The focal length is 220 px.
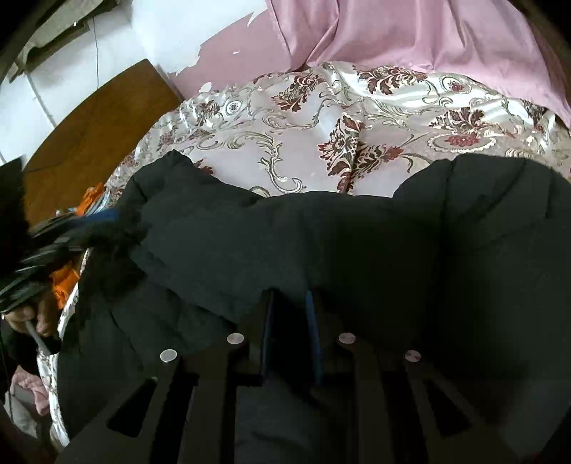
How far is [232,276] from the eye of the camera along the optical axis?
0.132m

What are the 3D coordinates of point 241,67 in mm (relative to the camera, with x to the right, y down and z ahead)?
(-217, -824, 785)

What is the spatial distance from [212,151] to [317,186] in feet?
0.659

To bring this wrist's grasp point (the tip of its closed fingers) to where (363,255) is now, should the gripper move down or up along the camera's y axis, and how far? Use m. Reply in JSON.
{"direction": "up", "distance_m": 0.029}

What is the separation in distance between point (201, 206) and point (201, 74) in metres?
1.217

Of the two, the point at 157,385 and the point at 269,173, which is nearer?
the point at 157,385

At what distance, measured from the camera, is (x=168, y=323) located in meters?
0.145

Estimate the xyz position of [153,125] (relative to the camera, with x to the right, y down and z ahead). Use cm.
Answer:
(-72.4, -63.1, 90.7)

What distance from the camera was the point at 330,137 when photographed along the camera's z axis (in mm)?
292

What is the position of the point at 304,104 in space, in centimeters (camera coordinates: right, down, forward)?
(3.5, -28.7, 39.6)

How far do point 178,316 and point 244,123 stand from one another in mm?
405

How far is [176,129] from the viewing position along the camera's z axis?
2.660ft

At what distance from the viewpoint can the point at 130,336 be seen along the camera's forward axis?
0.139 m

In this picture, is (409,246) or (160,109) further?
(160,109)

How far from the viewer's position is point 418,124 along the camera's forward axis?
0.306 metres

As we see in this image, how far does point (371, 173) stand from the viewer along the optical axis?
231 mm

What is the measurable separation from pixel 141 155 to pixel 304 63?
0.803 m

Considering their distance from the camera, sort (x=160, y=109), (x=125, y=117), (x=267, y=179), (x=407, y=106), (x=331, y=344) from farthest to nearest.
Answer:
1. (x=160, y=109)
2. (x=125, y=117)
3. (x=407, y=106)
4. (x=267, y=179)
5. (x=331, y=344)

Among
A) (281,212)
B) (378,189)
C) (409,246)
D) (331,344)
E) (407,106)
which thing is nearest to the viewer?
(331,344)

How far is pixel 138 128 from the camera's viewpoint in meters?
0.871

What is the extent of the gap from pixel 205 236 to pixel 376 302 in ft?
0.386

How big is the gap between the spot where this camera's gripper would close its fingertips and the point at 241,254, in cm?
4.1

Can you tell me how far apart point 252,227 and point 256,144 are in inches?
9.35

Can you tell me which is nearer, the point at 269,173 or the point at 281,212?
the point at 281,212

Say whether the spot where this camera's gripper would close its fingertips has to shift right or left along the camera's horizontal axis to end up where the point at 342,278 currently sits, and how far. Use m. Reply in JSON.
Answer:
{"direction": "right", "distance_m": 0.027}

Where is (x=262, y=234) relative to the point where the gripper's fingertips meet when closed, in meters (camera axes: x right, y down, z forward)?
(-0.016, -0.041, 0.003)

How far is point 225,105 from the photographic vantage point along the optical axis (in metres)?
0.637
